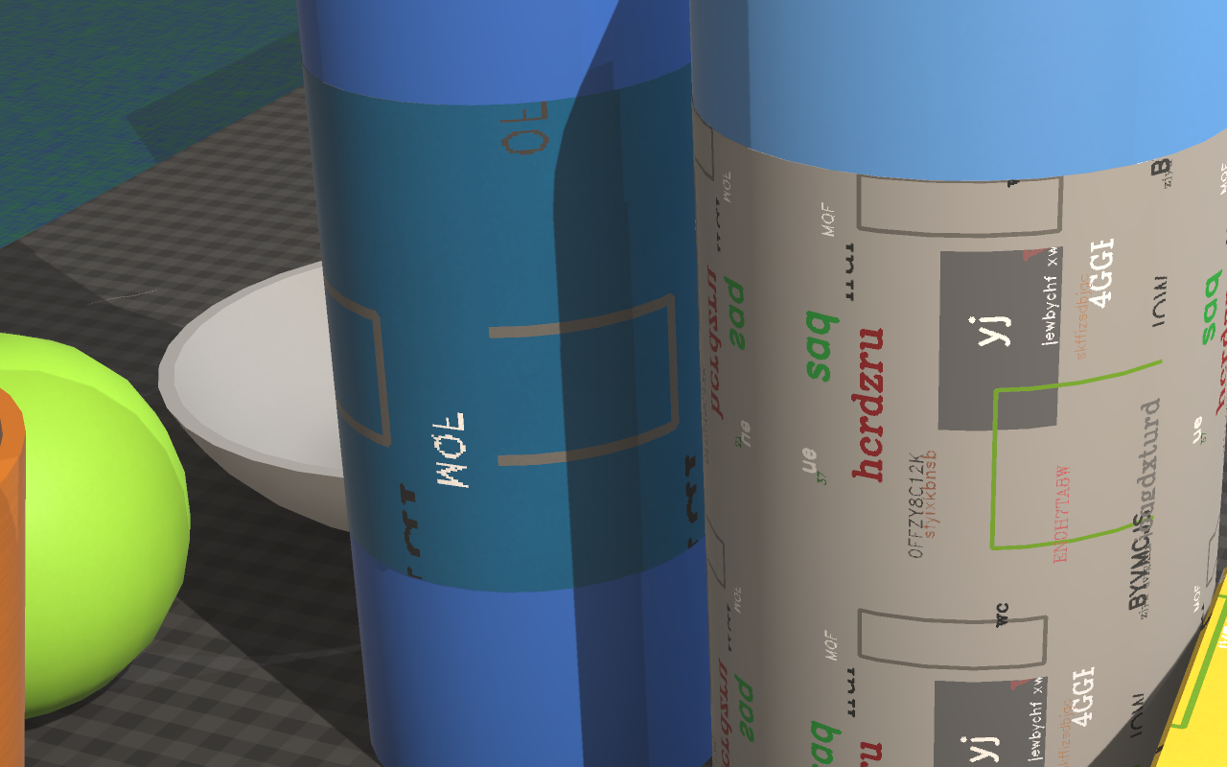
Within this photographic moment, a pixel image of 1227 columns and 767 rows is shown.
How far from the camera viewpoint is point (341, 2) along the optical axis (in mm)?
327

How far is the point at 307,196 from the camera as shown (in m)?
0.64

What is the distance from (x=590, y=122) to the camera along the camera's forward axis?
12.90 inches

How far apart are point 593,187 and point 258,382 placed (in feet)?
0.57

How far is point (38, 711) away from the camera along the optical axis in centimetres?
39.2

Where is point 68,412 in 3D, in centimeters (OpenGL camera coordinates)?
(-8.6, -0.5, -38.2)

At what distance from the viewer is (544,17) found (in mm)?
320

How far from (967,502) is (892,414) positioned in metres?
0.01

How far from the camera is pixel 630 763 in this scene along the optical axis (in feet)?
1.22

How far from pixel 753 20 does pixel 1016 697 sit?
0.301 feet

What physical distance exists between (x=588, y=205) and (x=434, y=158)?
22 mm

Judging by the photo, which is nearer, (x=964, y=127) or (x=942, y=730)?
(x=964, y=127)

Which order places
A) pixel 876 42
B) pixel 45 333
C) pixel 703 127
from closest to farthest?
1. pixel 876 42
2. pixel 703 127
3. pixel 45 333

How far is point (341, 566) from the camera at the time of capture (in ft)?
1.47

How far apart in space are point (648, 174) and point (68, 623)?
0.12 meters

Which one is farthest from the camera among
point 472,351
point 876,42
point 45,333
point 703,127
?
point 45,333

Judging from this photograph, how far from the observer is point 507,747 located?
0.37 meters

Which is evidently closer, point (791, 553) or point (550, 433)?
point (791, 553)

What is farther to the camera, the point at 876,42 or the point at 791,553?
the point at 791,553

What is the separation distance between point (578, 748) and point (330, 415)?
0.15 m

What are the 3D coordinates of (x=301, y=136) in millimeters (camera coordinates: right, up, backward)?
(-88, 70, -681)

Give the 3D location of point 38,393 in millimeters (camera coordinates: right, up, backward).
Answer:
(-91, -2, -382)

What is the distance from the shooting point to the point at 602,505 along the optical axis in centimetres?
35.2
